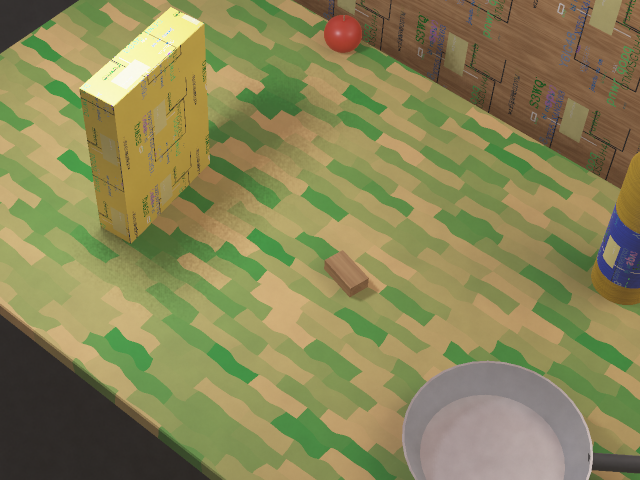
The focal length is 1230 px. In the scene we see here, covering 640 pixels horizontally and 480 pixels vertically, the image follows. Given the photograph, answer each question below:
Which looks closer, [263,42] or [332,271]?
[332,271]

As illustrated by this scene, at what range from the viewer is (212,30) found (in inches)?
81.14

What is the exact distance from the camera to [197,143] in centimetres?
180.7

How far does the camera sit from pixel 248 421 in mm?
1600

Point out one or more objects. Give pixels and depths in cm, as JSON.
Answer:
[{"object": "block", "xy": [346, 273], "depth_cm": 173.0}]

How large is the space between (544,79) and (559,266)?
0.53 meters

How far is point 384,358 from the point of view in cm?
167.0

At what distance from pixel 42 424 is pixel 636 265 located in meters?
1.34

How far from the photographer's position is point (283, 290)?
173.3 centimetres

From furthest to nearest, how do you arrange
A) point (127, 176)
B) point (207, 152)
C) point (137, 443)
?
point (137, 443), point (207, 152), point (127, 176)

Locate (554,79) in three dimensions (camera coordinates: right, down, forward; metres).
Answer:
(0.414, -0.283, 2.178)

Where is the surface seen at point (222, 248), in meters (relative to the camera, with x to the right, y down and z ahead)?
(-0.140, 0.012, 1.775)

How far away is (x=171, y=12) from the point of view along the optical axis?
5.467ft

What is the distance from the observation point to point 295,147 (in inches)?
74.95

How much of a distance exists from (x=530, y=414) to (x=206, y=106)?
62.9 centimetres

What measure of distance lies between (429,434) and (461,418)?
5.0 cm

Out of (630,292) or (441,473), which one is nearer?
(441,473)

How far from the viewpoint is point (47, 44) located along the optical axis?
6.638ft
